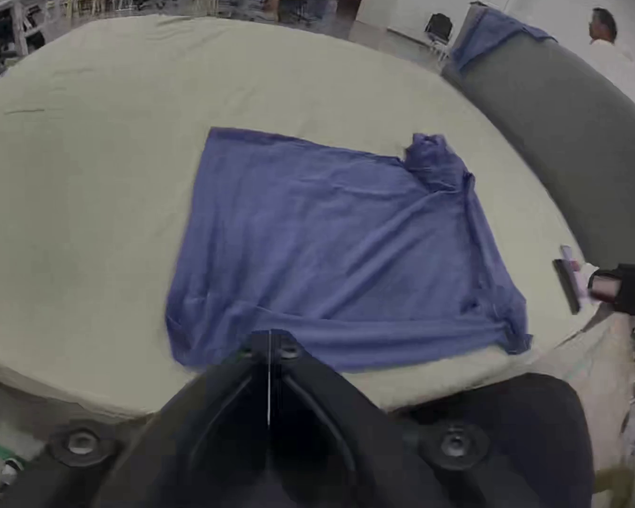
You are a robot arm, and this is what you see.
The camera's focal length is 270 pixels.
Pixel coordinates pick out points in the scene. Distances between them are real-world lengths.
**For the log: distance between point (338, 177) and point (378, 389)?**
30.6 cm.

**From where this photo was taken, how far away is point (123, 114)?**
35.7 cm.

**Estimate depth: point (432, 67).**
427.7 cm.

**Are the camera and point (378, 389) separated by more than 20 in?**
No.

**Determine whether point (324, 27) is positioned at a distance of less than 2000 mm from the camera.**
No.

